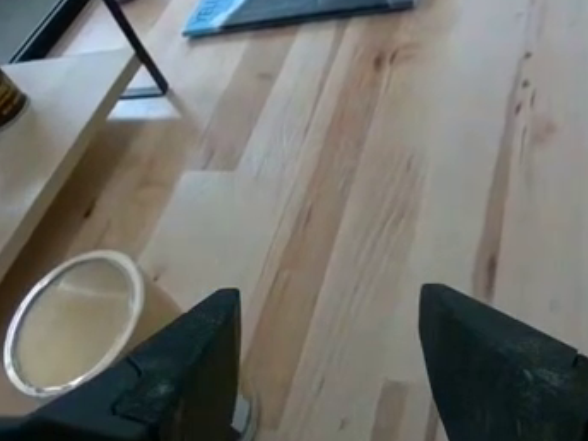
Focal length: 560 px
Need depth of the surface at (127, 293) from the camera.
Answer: roughly 203mm
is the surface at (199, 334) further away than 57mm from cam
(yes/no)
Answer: yes
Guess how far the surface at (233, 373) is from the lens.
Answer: roughly 96mm
